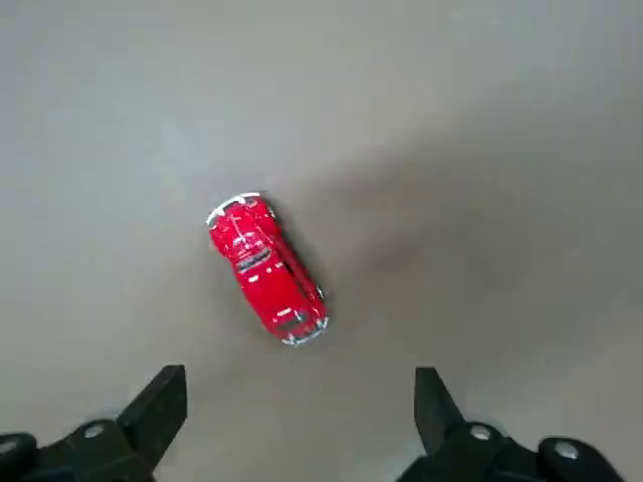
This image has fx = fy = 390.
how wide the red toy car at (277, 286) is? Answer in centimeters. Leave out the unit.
4.2
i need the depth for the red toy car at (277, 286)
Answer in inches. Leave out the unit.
10.2
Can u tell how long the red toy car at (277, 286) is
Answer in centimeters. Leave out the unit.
11.5
